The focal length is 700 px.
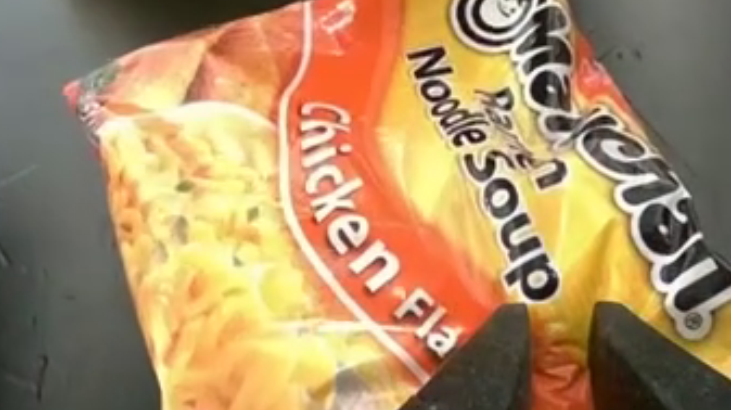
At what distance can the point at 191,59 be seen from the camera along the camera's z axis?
13.2cm

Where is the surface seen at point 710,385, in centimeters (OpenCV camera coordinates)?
(3.8, 2.0, 7.1)

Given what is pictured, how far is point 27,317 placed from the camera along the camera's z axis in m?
0.154

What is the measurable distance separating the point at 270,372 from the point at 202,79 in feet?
0.186

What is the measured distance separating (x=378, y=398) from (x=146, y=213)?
0.161ft

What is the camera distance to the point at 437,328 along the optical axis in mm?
93

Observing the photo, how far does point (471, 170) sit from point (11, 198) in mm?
120

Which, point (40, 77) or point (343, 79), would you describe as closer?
point (343, 79)

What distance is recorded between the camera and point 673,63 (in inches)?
5.45

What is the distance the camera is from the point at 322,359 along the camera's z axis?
0.094 meters

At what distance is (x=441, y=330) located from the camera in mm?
93

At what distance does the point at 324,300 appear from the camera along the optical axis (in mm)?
99

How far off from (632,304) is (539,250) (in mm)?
15

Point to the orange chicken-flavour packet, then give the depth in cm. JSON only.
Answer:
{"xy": [428, 231], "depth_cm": 10.1}

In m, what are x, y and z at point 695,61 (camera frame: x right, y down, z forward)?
(0.068, -0.030, 0.137)

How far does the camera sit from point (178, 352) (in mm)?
104

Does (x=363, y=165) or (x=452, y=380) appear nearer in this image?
(x=452, y=380)

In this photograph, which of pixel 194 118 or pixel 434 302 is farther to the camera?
pixel 194 118
